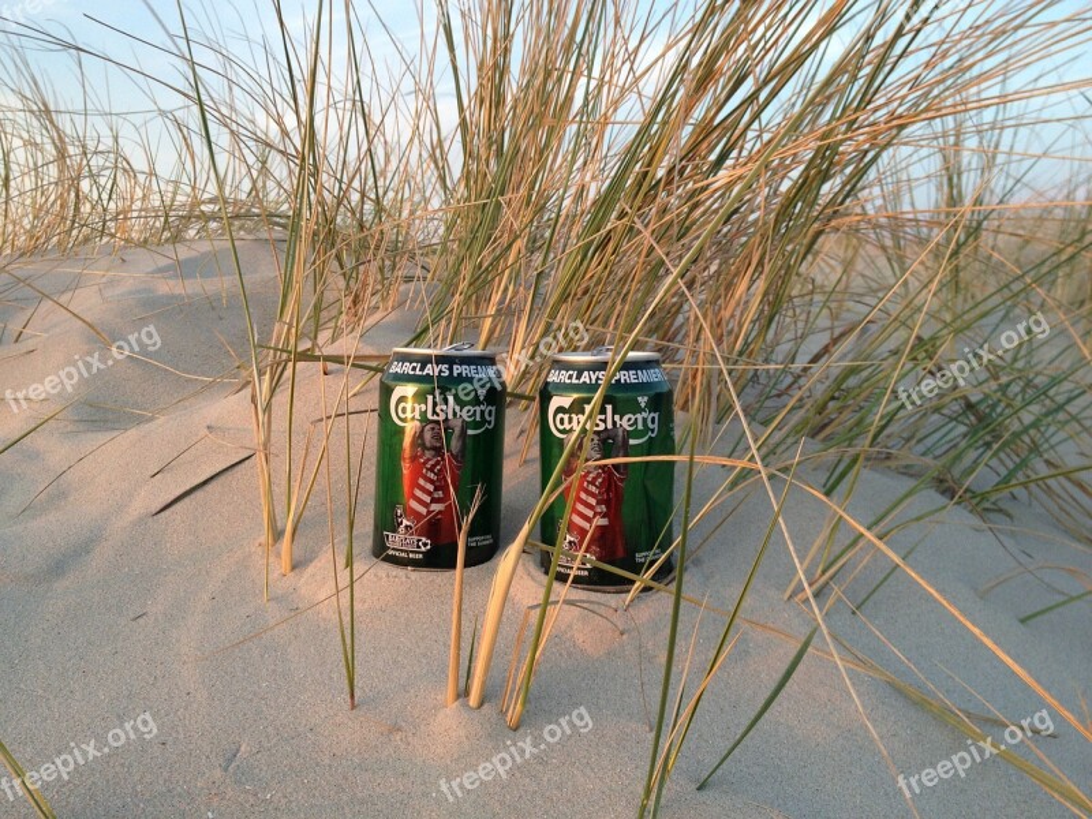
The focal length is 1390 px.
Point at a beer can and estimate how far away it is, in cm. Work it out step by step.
Pixel: (608, 490)
Endpoints: (605, 348), (613, 588)
Apparent size = √((613 − 605)² + (588 − 348)²) = 240 px
Real size ≈ 11.7 cm
Distance from the camera = focal length × real size ÷ apparent size = 1390 × 11.7 ÷ 240 = 67.8 cm
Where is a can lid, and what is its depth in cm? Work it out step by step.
Pixel: (605, 356)
Endpoints: (554, 356), (658, 356)
Apparent size = 658 − 554 = 104 px
Real size ≈ 5.1 cm
Distance from the camera = focal length × real size ÷ apparent size = 1390 × 5.1 ÷ 104 = 68.2 cm
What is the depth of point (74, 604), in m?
0.678
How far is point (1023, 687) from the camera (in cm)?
67.6
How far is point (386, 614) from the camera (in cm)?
65.5
